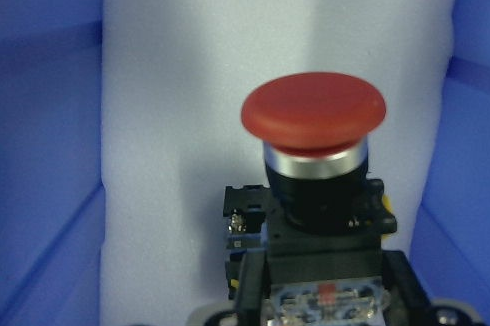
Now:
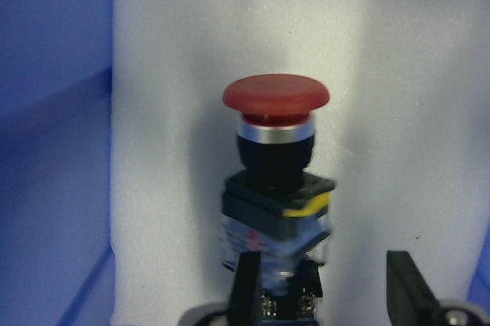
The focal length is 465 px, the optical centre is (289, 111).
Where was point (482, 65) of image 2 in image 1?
[420, 20]
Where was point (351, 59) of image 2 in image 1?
[309, 14]
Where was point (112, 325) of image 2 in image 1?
[103, 256]
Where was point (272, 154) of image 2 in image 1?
moved
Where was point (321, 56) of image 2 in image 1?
[283, 12]
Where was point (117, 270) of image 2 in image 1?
[107, 202]
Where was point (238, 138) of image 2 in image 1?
moved
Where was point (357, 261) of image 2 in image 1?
hidden
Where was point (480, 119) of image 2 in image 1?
[420, 67]
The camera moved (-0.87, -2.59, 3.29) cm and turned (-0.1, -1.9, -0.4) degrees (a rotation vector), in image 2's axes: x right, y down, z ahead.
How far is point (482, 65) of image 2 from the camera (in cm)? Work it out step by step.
In image 1: (420, 20)
Lens distortion: small
Corrected for the turn = (420, 20) rotated by (0.1, 1.9, 0.4) degrees = (437, 19)
Disparity in y = 19 - 65 = -46 px
Pixels from centre = 19 - 111 = -92 px
Depth = (focal length * move down - pixels from centre * move ahead) / disparity = (465 * (-2.59) - (-92) * 3.29) / (-46) = (-1204.35 - (-302.68)) / (-46) = -901.67 / (-46) = 19.6 cm
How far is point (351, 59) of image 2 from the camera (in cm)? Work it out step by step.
In image 1: (309, 14)
Lens distortion: small
Corrected for the turn = (309, 14) rotated by (0.1, 1.9, 0.4) degrees = (325, 13)
Disparity in y = 13 - 59 = -46 px
Pixels from centre = 13 - 111 = -98 px
Depth = (focal length * move down - pixels from centre * move ahead) / disparity = (465 * (-2.59) - (-98) * 3.29) / (-46) = (-1204.35 - (-322.42)) / (-46) = -881.93 / (-46) = 19.2 cm
